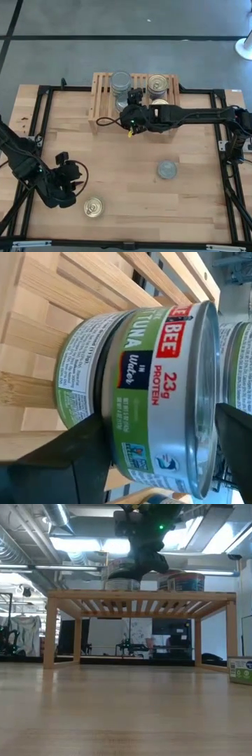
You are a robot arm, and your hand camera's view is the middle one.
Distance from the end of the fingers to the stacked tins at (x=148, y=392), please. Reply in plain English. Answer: Straight-line range from the fingertips to the stacked tins at (x=148, y=392): 1.2 in.
